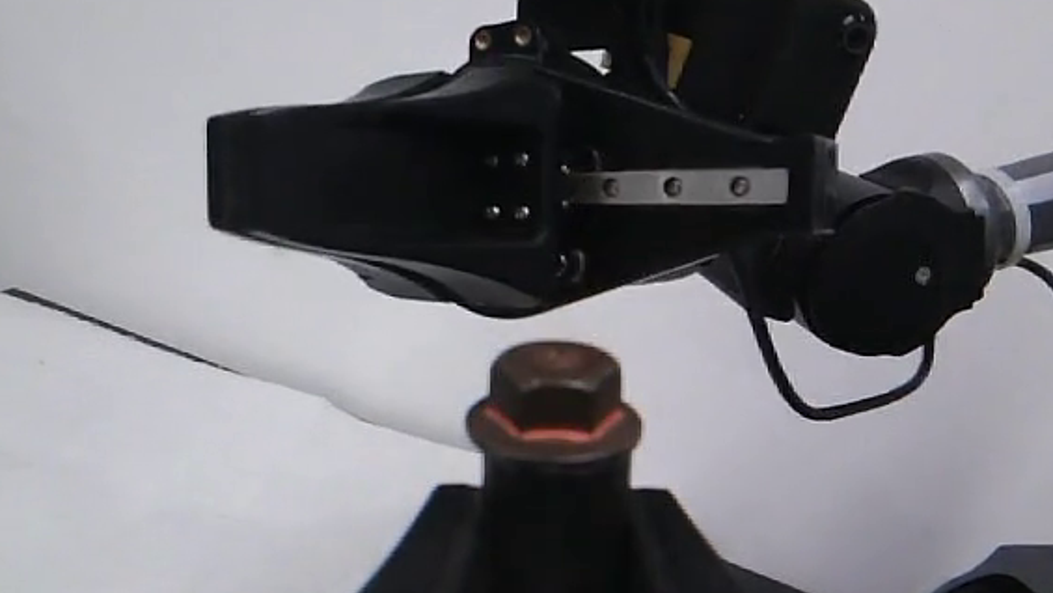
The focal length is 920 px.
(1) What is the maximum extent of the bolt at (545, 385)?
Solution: Roughly 1.5 centimetres.
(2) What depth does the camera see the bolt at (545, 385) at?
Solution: Roughly 9.9 centimetres.
